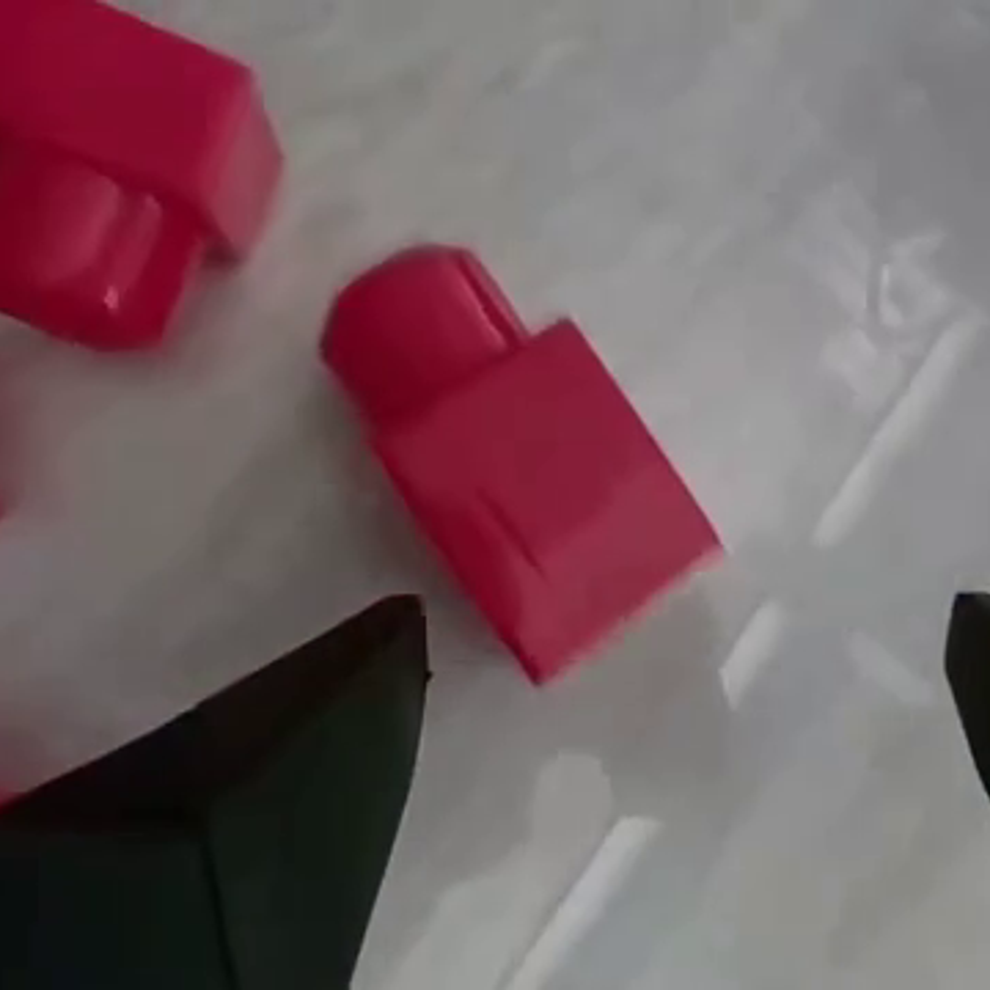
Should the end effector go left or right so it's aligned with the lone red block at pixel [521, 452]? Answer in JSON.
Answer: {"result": "left"}
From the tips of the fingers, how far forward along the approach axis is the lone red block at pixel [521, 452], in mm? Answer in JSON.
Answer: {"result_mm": 14}
